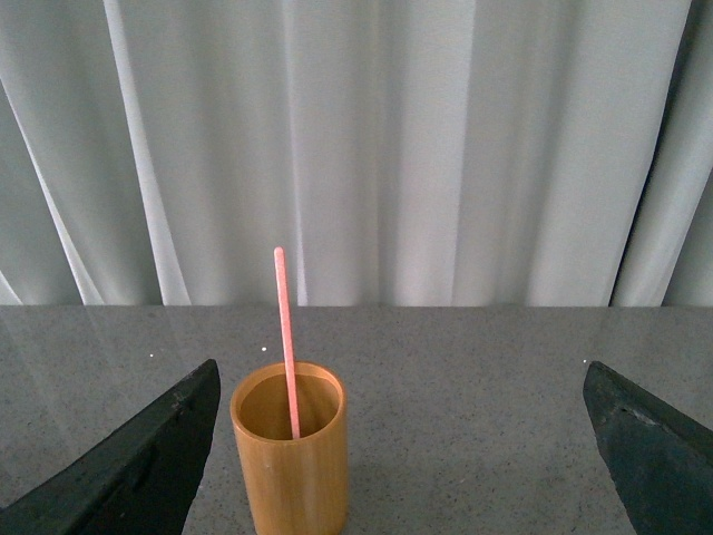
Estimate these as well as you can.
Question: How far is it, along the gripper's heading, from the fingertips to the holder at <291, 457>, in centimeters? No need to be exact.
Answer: 11 cm

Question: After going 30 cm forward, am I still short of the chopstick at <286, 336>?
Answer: No

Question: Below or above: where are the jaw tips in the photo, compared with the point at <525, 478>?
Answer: Above

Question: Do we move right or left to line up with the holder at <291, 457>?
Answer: Left

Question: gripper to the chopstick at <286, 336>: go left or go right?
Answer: Left

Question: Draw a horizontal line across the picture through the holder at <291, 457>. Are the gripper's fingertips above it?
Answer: Yes

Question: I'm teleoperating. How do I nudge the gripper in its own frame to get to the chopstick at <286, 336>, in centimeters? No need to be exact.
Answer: Left 6 cm, down 13 cm, forward 18 cm

